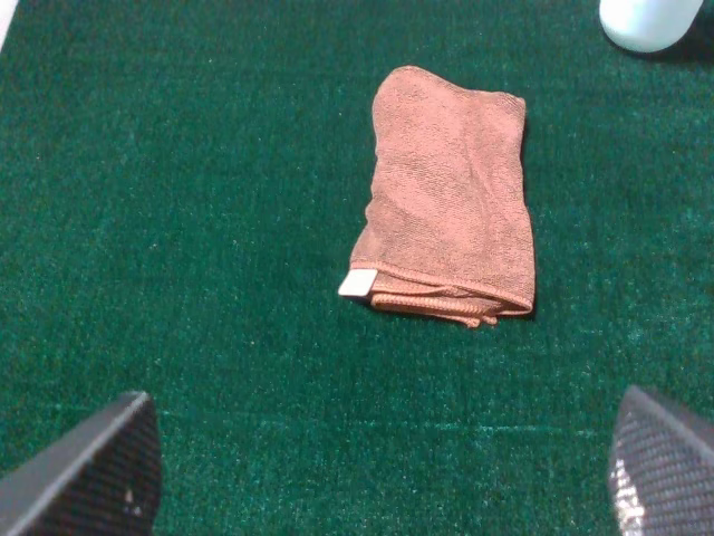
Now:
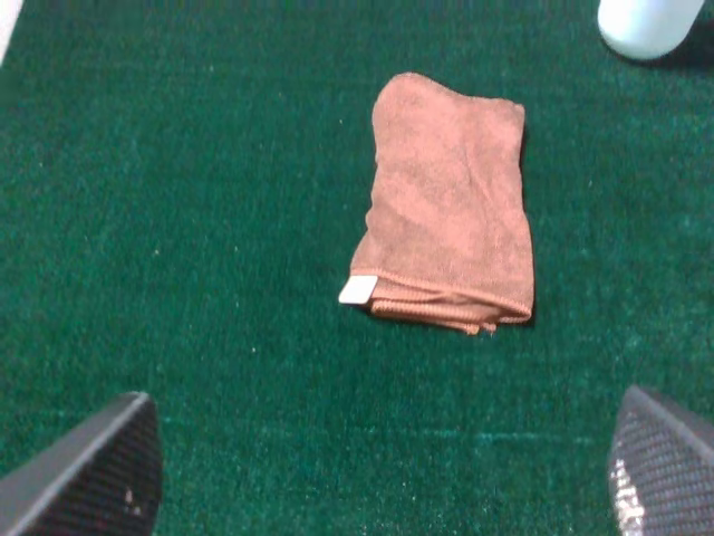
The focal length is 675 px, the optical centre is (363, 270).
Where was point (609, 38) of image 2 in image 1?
[611, 32]
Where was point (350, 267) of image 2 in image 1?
[350, 260]
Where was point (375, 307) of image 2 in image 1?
[375, 300]
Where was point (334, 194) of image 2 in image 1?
[333, 187]
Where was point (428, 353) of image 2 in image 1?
[429, 346]
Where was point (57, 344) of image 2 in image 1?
[54, 337]
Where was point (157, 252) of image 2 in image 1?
[155, 246]
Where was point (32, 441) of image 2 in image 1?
[30, 435]
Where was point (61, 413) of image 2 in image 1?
[58, 406]
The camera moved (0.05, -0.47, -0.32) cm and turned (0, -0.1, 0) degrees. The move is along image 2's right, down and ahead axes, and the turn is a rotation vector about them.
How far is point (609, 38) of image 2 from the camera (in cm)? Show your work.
In image 1: (611, 32)
Lens distortion: small
With the camera's turn undone = (611, 32) rotated by (0, 0.1, 0) degrees = (612, 32)
Parallax in y = 32 − 38 = -6 px, too small to triangulate
Estimated depth ≈ 53.4 cm
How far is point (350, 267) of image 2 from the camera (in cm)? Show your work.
In image 1: (350, 260)
Lens distortion: small
With the camera's turn undone = (350, 260) rotated by (0, 0.1, 0) degrees = (351, 260)
Parallax in y = 260 − 267 = -7 px, too small to triangulate
Estimated depth ≈ 43.6 cm
